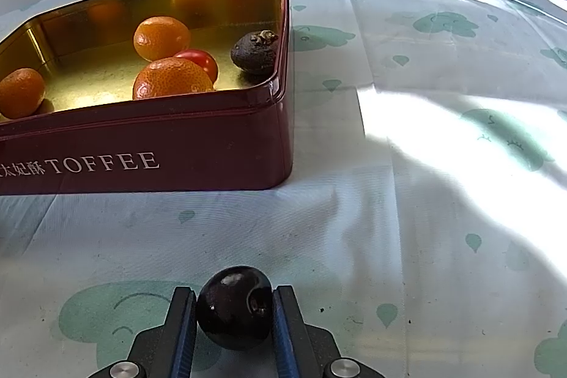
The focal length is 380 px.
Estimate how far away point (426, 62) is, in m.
0.211
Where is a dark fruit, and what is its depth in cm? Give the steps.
Pixel: (235, 299)
Edge pixels: (234, 266), (234, 349)
Apparent size = 349 - 266 = 83 px
Physical size: about 2.6 cm
Depth = focal length * physical size / apparent size = 380 * 2.6 / 83 = 11.9 cm
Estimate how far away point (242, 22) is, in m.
0.274
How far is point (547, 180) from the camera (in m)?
0.135
